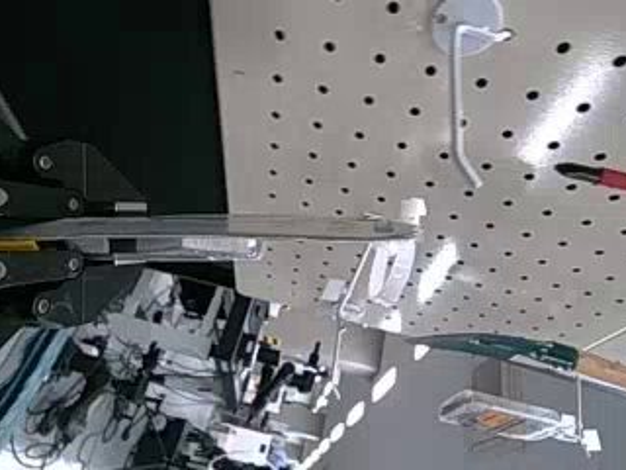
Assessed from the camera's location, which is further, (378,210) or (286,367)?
(286,367)

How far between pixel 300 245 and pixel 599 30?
0.281 metres

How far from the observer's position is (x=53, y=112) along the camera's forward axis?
0.423 meters

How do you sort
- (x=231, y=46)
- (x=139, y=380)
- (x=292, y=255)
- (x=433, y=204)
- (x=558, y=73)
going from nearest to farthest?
(x=558, y=73)
(x=231, y=46)
(x=433, y=204)
(x=292, y=255)
(x=139, y=380)

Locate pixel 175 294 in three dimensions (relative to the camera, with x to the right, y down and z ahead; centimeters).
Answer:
(-86.4, 37.5, 266.0)

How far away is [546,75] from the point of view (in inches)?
8.72

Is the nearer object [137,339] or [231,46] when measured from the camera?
[231,46]

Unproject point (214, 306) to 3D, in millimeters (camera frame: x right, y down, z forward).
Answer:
(-598, 433, 2572)

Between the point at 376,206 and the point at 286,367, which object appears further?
the point at 286,367

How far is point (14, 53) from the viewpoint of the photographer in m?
0.374

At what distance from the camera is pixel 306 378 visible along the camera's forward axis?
228.2cm

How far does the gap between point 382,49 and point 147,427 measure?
3.779 metres

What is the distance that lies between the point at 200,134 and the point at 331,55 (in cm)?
19.1

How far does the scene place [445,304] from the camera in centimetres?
44.2

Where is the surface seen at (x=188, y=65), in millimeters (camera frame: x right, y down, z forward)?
(-97, -133, 330)

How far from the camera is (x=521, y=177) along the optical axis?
28.1 cm

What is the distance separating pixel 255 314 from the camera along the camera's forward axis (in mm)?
2466

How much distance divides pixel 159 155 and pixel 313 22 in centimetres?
26.2

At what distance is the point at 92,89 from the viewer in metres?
0.383

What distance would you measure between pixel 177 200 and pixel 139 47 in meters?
0.194

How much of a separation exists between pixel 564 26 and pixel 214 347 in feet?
7.418

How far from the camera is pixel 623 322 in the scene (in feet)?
1.297

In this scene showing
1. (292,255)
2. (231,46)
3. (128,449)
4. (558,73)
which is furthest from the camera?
(128,449)
